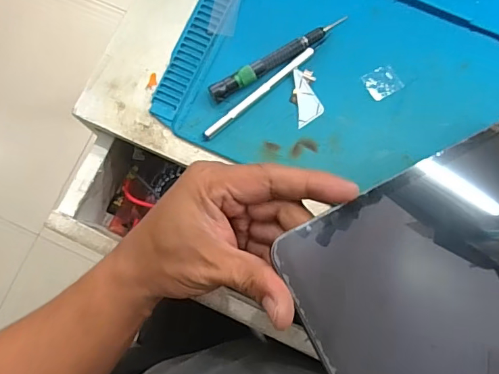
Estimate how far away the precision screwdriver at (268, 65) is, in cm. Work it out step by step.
Edge pixels: (211, 96), (346, 17)
Actual size parallel to the image plane ≈ 12.9 cm
Apparent size = sqrt((346 - 211)^2 + (96 - 17)^2) = 156 px
Focal length ≈ 460 px
Distance from the camera = focal length * actual size / apparent size = 460 * 12.9 / 156 = 38.0 cm
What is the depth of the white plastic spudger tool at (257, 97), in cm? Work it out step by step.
Edge pixels: (204, 137), (314, 48)
Actual size parallel to the image plane ≈ 11.6 cm
Apparent size = sqrt((314 - 204)^2 + (137 - 48)^2) = 141 px
Distance from the camera = focal length * actual size / apparent size = 460 * 11.6 / 141 = 37.8 cm
